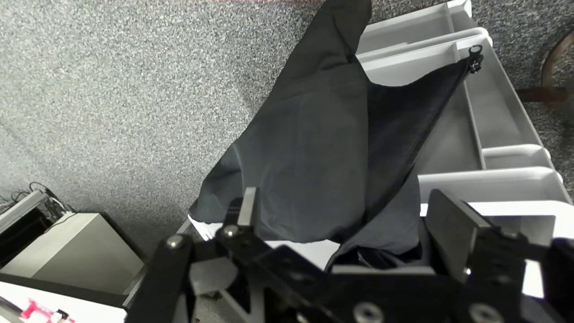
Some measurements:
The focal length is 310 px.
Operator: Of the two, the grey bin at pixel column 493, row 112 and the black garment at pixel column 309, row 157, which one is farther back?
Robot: The grey bin is further away.
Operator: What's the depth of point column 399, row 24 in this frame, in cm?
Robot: I'd say 83 centimeters.
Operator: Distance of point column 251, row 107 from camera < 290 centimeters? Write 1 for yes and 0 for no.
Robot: 1
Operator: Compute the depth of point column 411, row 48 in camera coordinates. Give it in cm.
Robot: 59 centimeters from the camera.
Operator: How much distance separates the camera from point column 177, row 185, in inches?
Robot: That's 66 inches.
